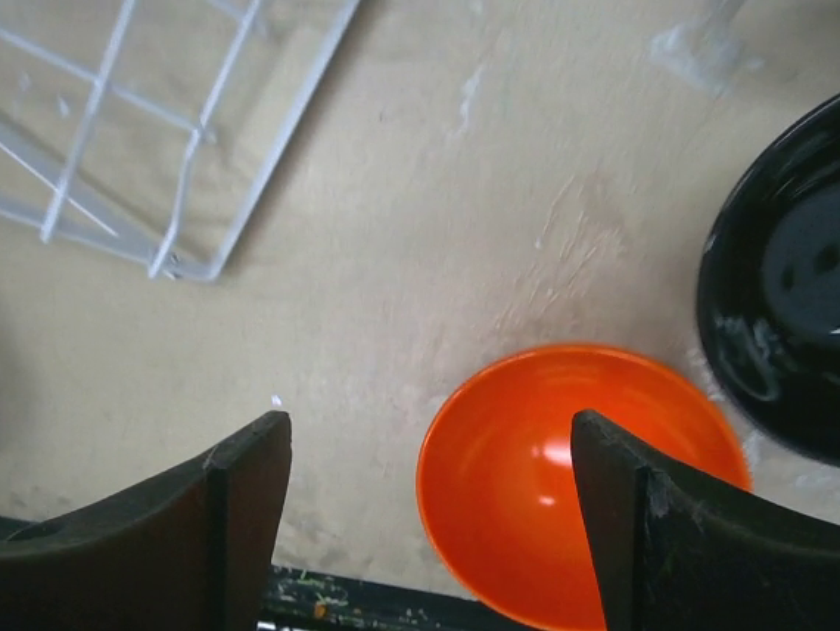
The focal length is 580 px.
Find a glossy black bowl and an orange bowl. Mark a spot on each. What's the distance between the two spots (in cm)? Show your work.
Glossy black bowl: pixel (796, 294), depth ≈ 20.1 cm
Orange bowl: pixel (498, 497), depth ≈ 24.1 cm
Gap across the image ≈ 12.8 cm
Depth gap = 24.1 − 20.1 = 4.0 cm
Total distance = √(gap across the image² + depth gap²) = √(12.8² + 4.0²) = 13.4 cm
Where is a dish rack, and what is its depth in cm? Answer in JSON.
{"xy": [151, 114], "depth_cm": 25.2}
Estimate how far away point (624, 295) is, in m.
0.229
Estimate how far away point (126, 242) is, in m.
0.274
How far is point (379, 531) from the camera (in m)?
0.291
